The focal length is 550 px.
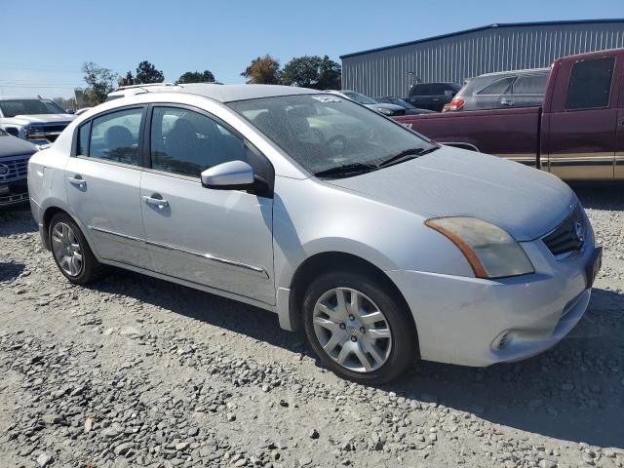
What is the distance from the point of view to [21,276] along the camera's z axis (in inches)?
211

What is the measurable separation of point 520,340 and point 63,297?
3.74 m

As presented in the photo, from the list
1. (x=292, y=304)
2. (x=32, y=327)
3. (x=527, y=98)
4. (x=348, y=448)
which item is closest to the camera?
(x=348, y=448)

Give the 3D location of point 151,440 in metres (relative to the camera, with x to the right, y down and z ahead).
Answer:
(-0.80, 1.03, 2.74)

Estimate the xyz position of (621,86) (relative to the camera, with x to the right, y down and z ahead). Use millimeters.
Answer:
(3580, -1708, 6324)

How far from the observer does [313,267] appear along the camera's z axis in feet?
10.2

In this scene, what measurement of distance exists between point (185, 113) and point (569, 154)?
4904 millimetres

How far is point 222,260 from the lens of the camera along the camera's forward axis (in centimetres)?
348

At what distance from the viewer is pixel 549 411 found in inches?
109

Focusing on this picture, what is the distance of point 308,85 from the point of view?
60.1 m

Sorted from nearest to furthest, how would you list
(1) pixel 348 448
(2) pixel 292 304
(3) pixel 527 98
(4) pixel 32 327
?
(1) pixel 348 448, (2) pixel 292 304, (4) pixel 32 327, (3) pixel 527 98

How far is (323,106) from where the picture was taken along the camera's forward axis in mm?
4074

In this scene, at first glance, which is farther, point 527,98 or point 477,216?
point 527,98

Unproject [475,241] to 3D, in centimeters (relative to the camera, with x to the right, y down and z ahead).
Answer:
(79, 4, 265)

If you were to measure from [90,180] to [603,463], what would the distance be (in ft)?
12.5

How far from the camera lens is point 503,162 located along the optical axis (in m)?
3.89

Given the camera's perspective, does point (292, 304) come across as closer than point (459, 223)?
No

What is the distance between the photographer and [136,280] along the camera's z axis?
5.05m

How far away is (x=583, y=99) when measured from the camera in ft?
21.5

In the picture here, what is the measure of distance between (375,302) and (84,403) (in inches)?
68.4

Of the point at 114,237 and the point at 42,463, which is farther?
the point at 114,237

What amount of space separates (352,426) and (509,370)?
101 centimetres

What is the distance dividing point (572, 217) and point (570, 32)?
33025 mm
